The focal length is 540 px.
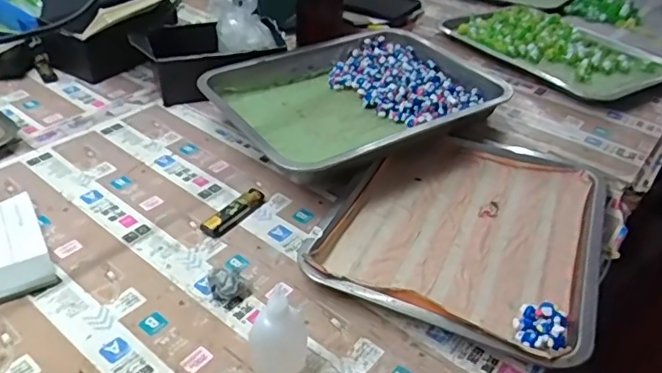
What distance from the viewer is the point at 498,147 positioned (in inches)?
25.79

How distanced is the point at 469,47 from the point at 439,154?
260 mm

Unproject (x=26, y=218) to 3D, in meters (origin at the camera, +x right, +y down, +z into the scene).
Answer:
(-0.305, 0.032, 0.540)

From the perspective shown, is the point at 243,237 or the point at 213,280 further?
the point at 243,237

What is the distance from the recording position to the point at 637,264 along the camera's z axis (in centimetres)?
123.5

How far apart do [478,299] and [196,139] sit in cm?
39.3

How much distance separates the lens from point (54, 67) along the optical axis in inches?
31.20

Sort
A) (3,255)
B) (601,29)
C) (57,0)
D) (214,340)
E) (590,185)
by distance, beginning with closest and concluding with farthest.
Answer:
1. (214,340)
2. (3,255)
3. (590,185)
4. (57,0)
5. (601,29)

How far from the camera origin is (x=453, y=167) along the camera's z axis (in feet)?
2.12

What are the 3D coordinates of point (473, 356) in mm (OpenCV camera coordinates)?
(118, 141, 447)

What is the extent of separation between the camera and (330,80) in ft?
2.49

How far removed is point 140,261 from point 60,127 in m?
0.28

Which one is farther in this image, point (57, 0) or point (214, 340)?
point (57, 0)

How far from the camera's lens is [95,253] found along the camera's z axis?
1.701 feet

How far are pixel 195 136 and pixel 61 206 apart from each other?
18.3 cm

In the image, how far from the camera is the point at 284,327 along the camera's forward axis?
39.1cm

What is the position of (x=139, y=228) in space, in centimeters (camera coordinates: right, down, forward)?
(-19.5, 4.2, 54.9)

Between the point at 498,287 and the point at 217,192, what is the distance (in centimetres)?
31.2

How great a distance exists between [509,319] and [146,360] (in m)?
0.31

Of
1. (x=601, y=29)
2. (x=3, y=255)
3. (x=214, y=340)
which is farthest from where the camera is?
(x=601, y=29)

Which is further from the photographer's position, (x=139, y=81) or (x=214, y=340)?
(x=139, y=81)

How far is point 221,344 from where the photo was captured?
0.45 m

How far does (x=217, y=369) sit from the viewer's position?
427 millimetres
